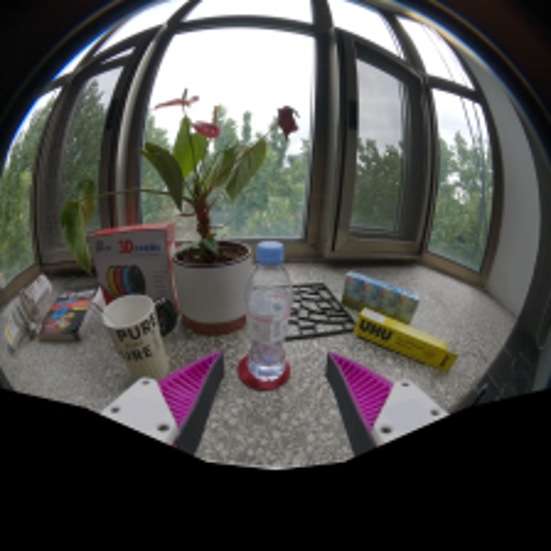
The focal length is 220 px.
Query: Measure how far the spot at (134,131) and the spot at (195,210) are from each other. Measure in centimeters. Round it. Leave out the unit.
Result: 52
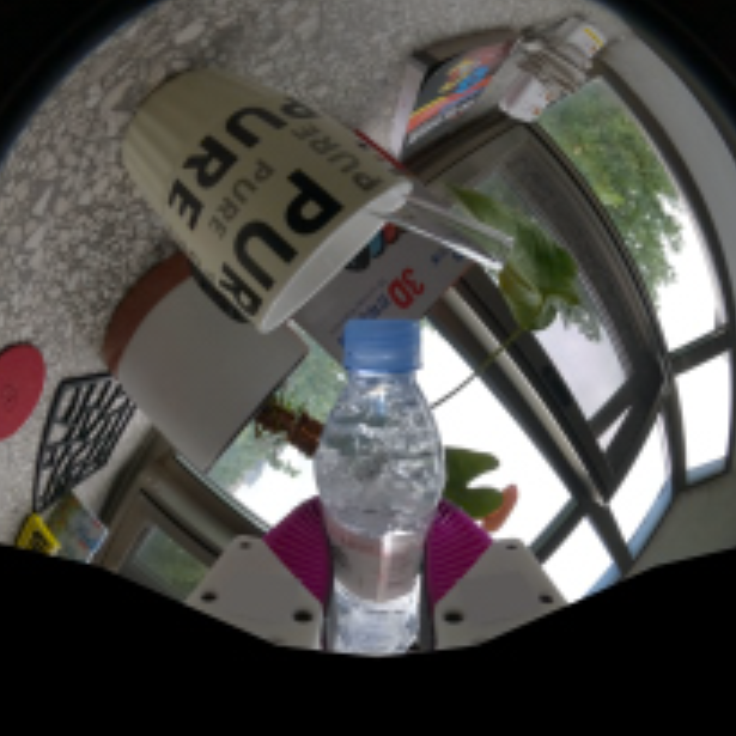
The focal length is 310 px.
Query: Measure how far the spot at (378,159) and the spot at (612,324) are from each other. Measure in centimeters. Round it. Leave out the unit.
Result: 98
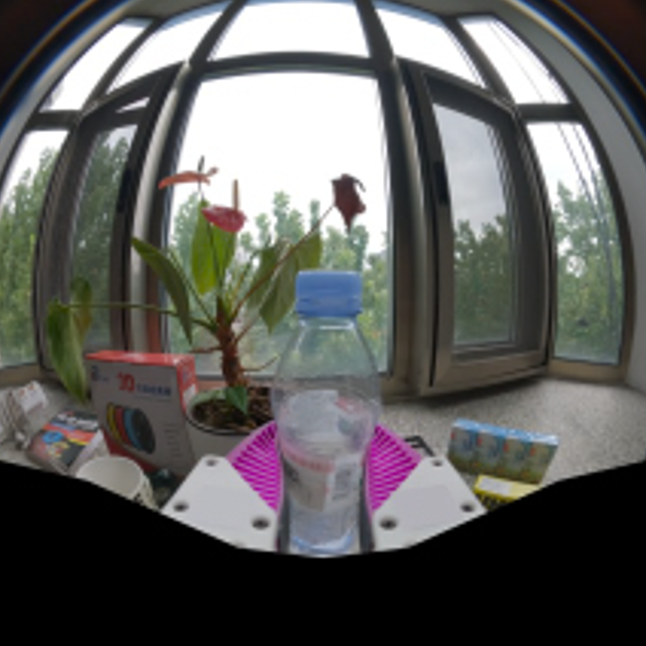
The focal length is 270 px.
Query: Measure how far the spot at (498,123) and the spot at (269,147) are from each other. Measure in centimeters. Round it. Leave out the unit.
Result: 91
